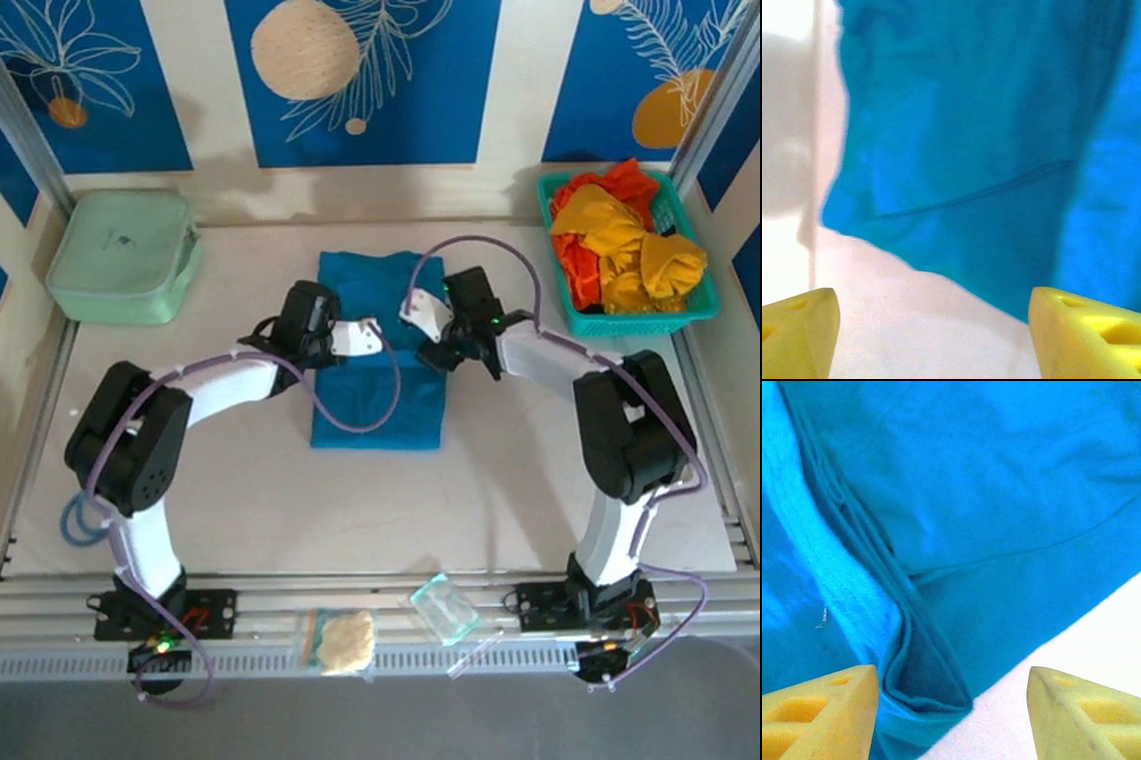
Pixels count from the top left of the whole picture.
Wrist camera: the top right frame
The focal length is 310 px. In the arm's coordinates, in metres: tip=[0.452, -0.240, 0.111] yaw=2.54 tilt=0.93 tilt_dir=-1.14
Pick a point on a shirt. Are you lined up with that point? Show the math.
Shirt: at (991, 142)
Going straight down, the gripper lands at: (1058, 260)
Offset right in the image ≈ -0.039 m
Offset up in the image ≈ 0.058 m
Image right, in the arm's axes = (cos(yaw), sin(yaw)) = (cos(2.54), sin(2.54)) = (-0.824, 0.566)
Image up, in the arm's axes = (-sin(yaw), cos(yaw)) = (-0.566, -0.824)
Move = offset right * image right + offset up * image up = -0.039 * (-0.824, 0.566) + 0.058 * (-0.566, -0.824) = (-0.001, -0.070) m
Target = tip + move = (0.452, -0.240) + (-0.001, -0.070) = (0.451, -0.310) m
Distance to move = sqrt((-0.001)^2 + (-0.070)^2) = 0.070 m
Lined up (within 0.02 m)? 0.070 >= 0.02, so no
